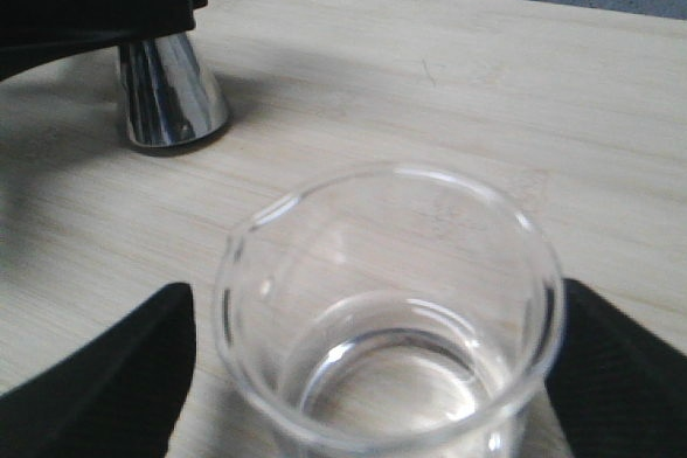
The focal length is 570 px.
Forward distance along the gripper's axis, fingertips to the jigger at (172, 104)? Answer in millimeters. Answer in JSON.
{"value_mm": 98}
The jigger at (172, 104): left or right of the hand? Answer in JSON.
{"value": "left"}
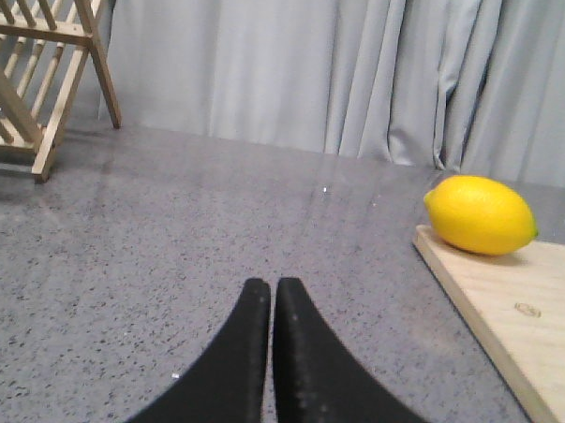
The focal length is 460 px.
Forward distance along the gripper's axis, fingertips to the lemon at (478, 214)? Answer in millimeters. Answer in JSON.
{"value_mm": 245}
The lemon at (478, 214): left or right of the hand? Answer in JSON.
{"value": "right"}
